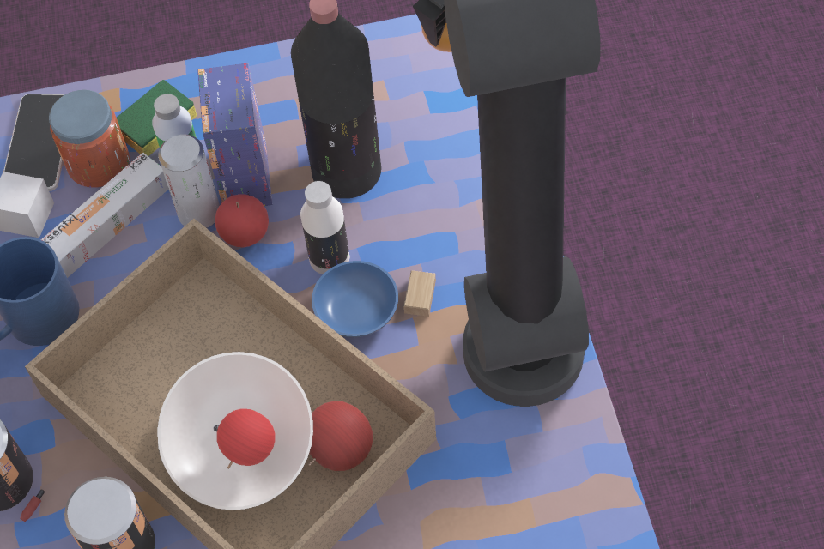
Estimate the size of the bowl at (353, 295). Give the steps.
True size ~ 9.6 cm
Edge pixels: (325, 273), (387, 322)
Size in pixels = sqrt((387 - 325)**2 + (322 - 273)**2) = 79 px
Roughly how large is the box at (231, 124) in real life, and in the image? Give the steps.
True size ~ 15.7 cm
Edge pixels: (224, 66), (241, 193)
Size in pixels = sqrt((241 - 224)**2 + (193 - 66)**2) = 128 px
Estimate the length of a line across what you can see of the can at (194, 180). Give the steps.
True size ~ 5.0 cm
Edge pixels: (169, 188), (210, 175)
Size in pixels = sqrt((210 - 169)**2 + (188 - 175)**2) = 43 px
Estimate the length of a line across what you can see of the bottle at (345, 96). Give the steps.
True size ~ 8.7 cm
Edge pixels: (298, 102), (373, 94)
Size in pixels = sqrt((373 - 298)**2 + (102 - 94)**2) = 75 px
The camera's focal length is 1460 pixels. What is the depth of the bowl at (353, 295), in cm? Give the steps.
Depth = focal length * true size / size in pixels = 1460 * 9.6 / 79 = 177.4 cm
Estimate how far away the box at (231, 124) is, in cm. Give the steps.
Depth = focal length * true size / size in pixels = 1460 * 15.7 / 128 = 179.1 cm
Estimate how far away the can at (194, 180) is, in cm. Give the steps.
Depth = focal length * true size / size in pixels = 1460 * 5.0 / 43 = 169.8 cm
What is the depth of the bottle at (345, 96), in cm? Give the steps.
Depth = focal length * true size / size in pixels = 1460 * 8.7 / 75 = 169.4 cm
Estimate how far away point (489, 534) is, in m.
1.58
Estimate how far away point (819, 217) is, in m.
2.63
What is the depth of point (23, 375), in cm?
170.4
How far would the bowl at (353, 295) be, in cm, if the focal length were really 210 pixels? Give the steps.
Depth = focal length * true size / size in pixels = 210 * 9.6 / 79 = 25.5 cm
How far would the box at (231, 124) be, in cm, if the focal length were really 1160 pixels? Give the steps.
Depth = focal length * true size / size in pixels = 1160 * 15.7 / 128 = 142.3 cm
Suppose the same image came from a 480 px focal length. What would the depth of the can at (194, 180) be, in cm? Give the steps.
Depth = focal length * true size / size in pixels = 480 * 5.0 / 43 = 55.8 cm
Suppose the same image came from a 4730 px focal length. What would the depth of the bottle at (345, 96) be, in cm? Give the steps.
Depth = focal length * true size / size in pixels = 4730 * 8.7 / 75 = 548.7 cm
